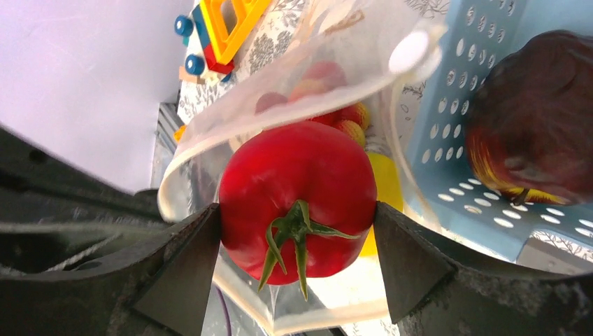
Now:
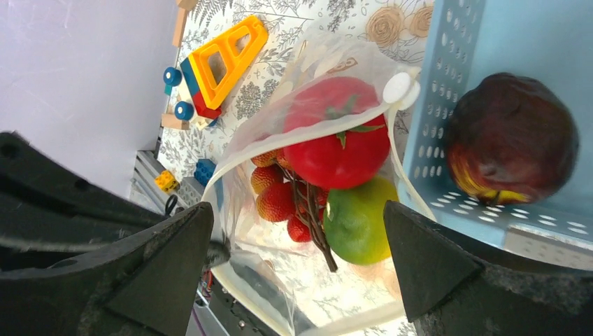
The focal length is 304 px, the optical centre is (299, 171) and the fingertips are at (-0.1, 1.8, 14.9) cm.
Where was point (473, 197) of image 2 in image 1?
[494, 190]
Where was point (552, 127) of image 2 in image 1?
out of view
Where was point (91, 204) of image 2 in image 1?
[46, 177]
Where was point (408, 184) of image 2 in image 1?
[409, 174]
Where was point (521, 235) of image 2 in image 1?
[542, 251]
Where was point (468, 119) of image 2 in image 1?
[500, 93]
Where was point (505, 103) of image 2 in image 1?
[553, 75]
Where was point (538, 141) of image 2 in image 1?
[589, 131]
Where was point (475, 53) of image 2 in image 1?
[531, 0]
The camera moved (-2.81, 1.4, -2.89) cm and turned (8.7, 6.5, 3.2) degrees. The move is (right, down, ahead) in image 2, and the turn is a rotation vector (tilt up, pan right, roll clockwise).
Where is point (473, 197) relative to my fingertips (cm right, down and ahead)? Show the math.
Same point in image 1: (494, 190)
Lens distortion: small
Without the rotation = (494, 190) rotated by (-8.7, -6.5, -3.2) degrees = (453, 225)
Parallax in y = 225 - 197 = 28 px
Pixels from centre = 225 - 171 = 54 px
Depth = (focal length · move down - pixels from centre · move ahead) / parallax = (304 · 1.4 - 54 · (-2.89)) / 28 = (425.6 - (-156.06)) / 28 = 581.66 / 28 = 20.8 cm
Right of the camera ≈ 12.1 cm
Down from the camera ≈ 1.8 cm
From the fingertips = (right, down, depth) - fingertips = (12.1, 1.8, 20.8) - (-0.1, 1.8, 14.9) = (12.2, 0.0, 5.9) cm
Between the fingers? no
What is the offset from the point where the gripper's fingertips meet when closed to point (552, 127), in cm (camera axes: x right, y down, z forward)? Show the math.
Same point in image 1: out of view, so can't triangulate
Estimated depth ≈ 16.6 cm
Right of the camera ≈ 14.0 cm
Down from the camera ≈ -2.4 cm
From the fingertips = (right, down, depth) - fingertips = (14.0, -2.4, 16.6) - (-0.1, 1.8, 14.9) = (14.1, -4.2, 1.7) cm
Between the fingers? no
